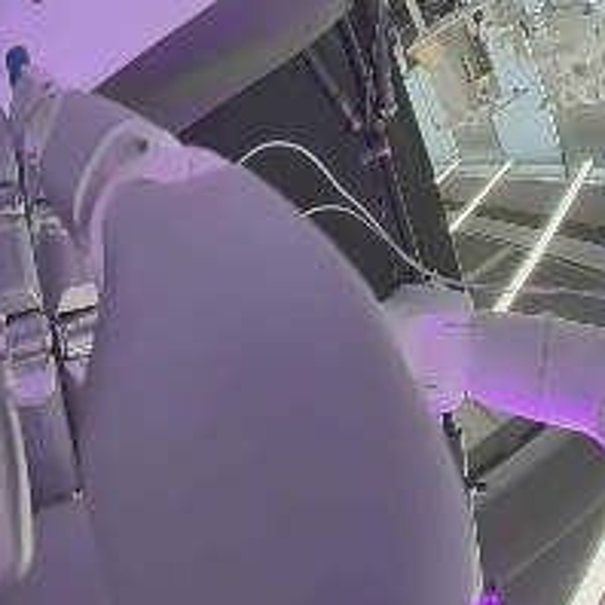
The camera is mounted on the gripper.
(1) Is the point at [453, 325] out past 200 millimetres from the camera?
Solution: yes
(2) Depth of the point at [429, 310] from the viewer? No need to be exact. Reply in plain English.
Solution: The camera is 480 millimetres from the point at [429, 310].
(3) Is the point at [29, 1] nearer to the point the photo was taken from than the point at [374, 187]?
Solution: yes
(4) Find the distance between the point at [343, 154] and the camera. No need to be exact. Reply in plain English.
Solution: Looks like 721 millimetres.
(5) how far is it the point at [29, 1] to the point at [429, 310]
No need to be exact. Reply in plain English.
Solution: Somewhere around 453 millimetres.
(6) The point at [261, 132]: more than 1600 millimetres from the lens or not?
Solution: no
